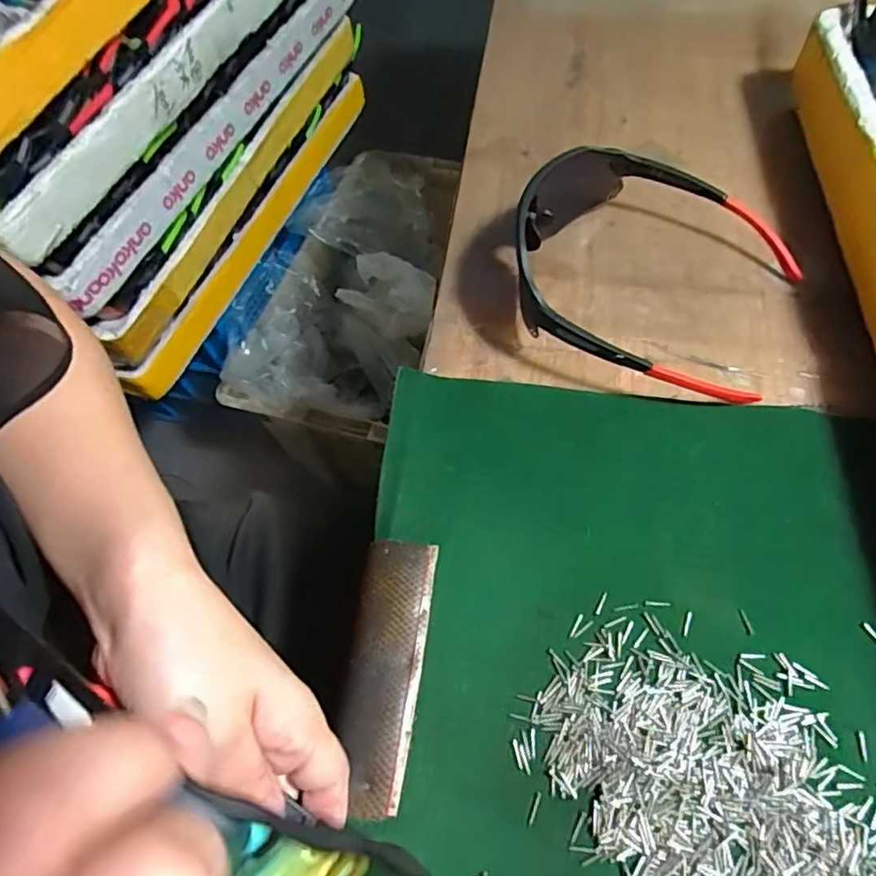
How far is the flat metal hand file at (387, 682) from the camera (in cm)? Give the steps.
Endpoints: (403, 543), (360, 821)
Actual size ≈ 13.0 cm
Size in the image = √((403 - 360)² + (821 - 543)²) = 281 px
Focal length ≈ 590 px
Distance from the camera = focal length · actual size / size in the image = 590 · 13.0 / 281 = 27.3 cm
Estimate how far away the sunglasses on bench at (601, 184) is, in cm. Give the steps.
Endpoints: (523, 188), (800, 281)
Actual size ≈ 17.9 cm
Size in the image = √((800 - 523)² + (281 - 188)²) = 292 px
Distance from the camera = focal length · actual size / size in the image = 590 · 17.9 / 292 = 36.2 cm
